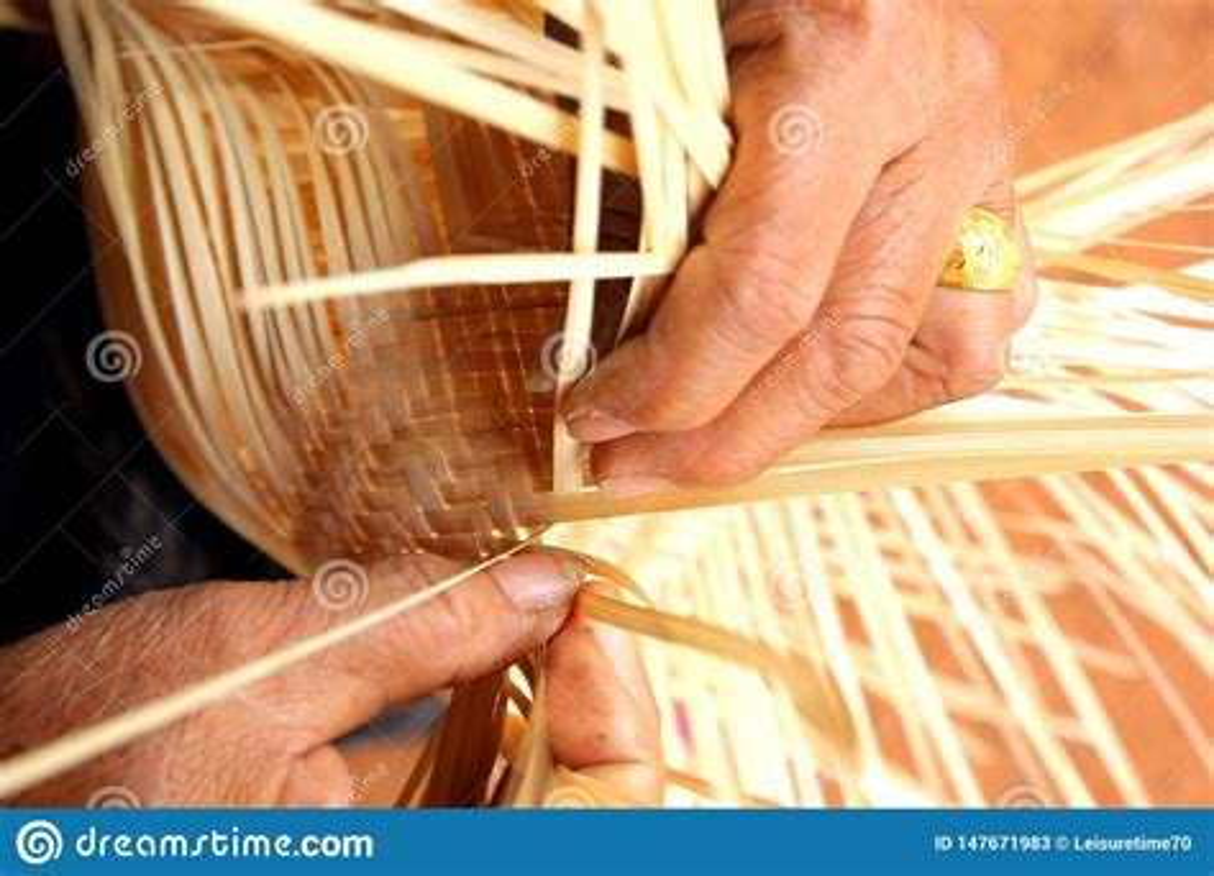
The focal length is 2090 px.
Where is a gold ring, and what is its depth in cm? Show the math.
Pixel: (982, 254)
Edges: (971, 288), (995, 213)
Size in pixels = √((995 - 971)² + (288 - 213)²) = 79 px
Actual size ≈ 1.5 cm
Distance = focal length × actual size / size in pixels = 2090 × 1.5 / 79 = 39.7 cm
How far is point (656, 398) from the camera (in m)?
0.352
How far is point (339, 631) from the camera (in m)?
0.341
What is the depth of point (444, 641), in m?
0.349
